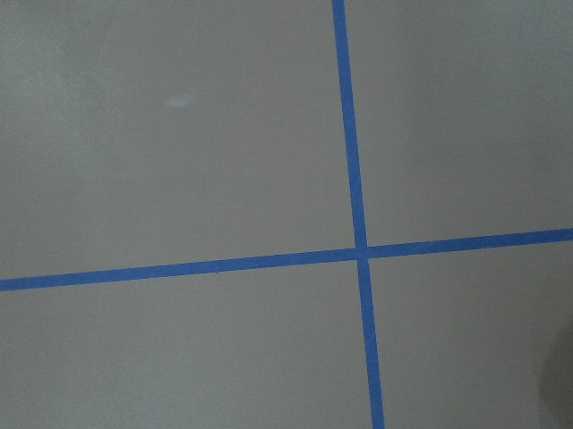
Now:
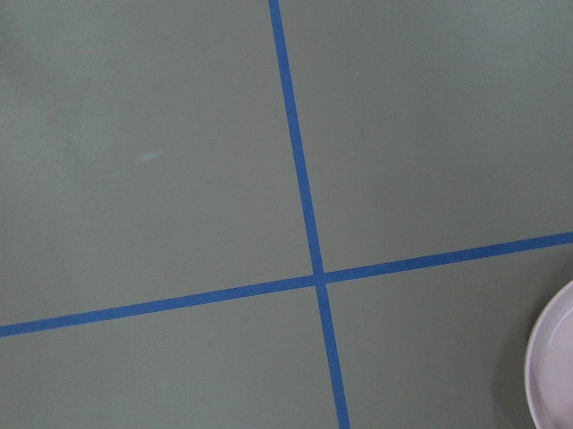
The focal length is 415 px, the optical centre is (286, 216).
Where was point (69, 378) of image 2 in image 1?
[80, 340]
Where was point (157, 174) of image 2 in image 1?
[187, 123]
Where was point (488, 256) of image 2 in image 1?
[549, 240]
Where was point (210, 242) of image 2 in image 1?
[243, 204]
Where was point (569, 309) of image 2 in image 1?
out of view
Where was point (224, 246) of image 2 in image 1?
[258, 209]
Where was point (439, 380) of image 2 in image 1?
[482, 370]
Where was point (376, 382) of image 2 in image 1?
[414, 367]
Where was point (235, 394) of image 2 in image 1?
[261, 370]
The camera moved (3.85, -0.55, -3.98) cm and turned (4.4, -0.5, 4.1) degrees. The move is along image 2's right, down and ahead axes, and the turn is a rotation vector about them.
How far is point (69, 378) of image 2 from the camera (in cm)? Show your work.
Match in image 1: (80, 340)
Lens distortion: small
With the camera's turn undone = (80, 340) rotated by (-4.4, 0.5, -4.1) degrees = (90, 390)
Parallax in x = 90 − 69 = 21 px
Pixels from centre = 90 − 286 = -196 px
Depth = (focal length × move right − pixels from centre × move ahead) ÷ parallax = (415 × 3.85 − (-196) × (-3.98)) ÷ 21 = (1597.75 − 780.08) ÷ 21 = 817.67 ÷ 21 = 38.9 cm
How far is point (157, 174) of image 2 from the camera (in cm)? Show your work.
Match in image 1: (187, 123)
Lens distortion: small
With the camera's turn undone = (187, 123) rotated by (-4.4, 0.5, -4.1) degrees = (187, 163)
Parallax in x = 187 − 157 = 30 px
Pixels from centre = 187 − 286 = -99 px
Depth = (focal length × move right − pixels from centre × move ahead) ÷ parallax = (415 × 3.85 − (-99) × (-3.98)) ÷ 30 = (1597.75 − 394.02) ÷ 30 = 1203.73 ÷ 30 = 40.1 cm
